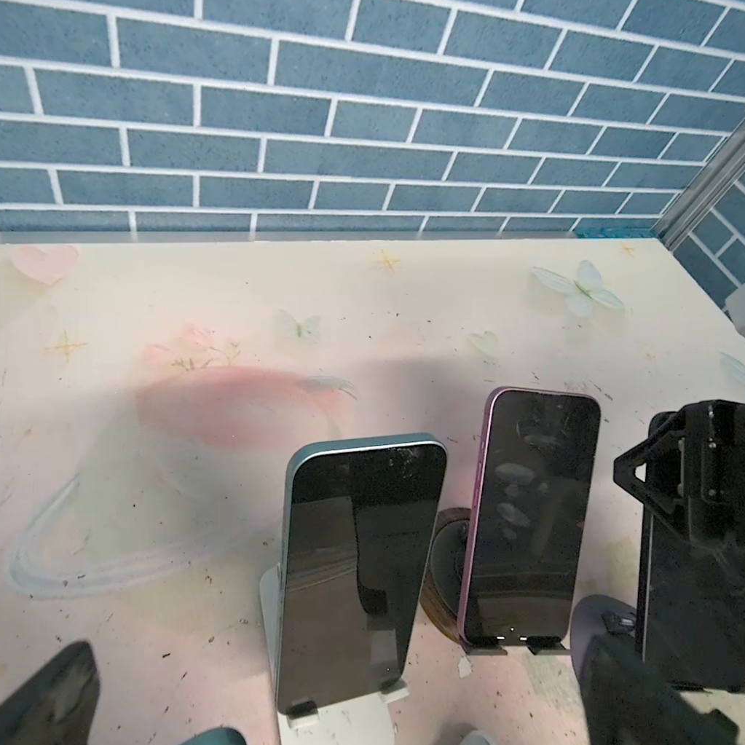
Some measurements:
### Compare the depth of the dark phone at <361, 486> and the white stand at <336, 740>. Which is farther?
the white stand

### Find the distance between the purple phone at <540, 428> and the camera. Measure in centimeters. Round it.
28 cm

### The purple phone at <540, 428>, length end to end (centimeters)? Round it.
14 cm

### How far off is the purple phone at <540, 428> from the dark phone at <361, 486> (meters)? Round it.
0.13 m

